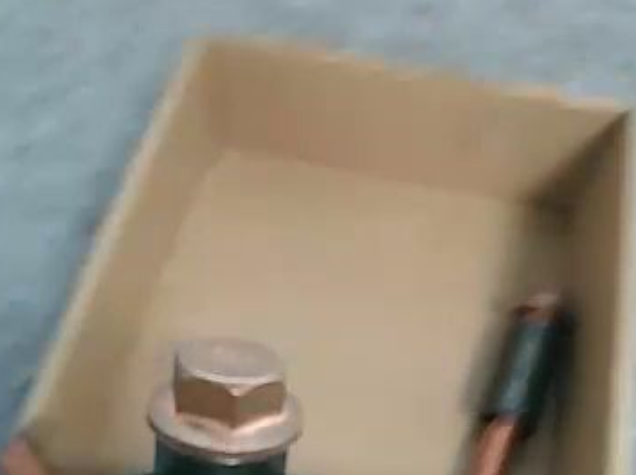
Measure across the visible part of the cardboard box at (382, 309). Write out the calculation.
Actual span ≈ 15.3 cm
Edge pixels: (99, 234), (635, 376)
Span in the image = √((635 - 99)² + (376 - 234)²) = 554 px
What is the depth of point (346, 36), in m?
0.355
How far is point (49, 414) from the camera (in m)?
0.212
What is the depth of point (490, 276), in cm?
28.9
